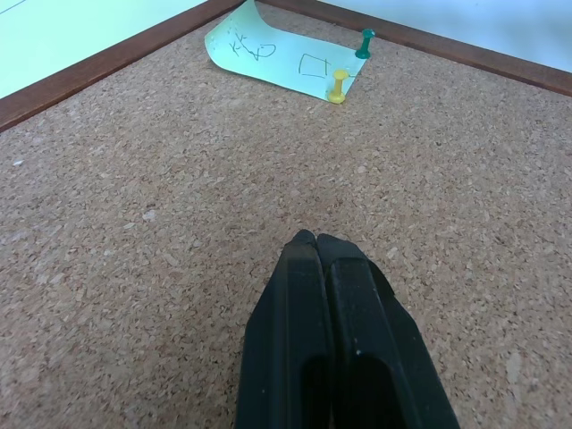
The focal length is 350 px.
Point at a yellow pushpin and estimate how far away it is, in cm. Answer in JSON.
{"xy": [336, 96], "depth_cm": 15.6}
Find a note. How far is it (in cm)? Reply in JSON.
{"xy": [247, 46], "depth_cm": 18.3}
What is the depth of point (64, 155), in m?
0.13
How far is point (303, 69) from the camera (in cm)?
17.3
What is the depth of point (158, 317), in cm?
9.5
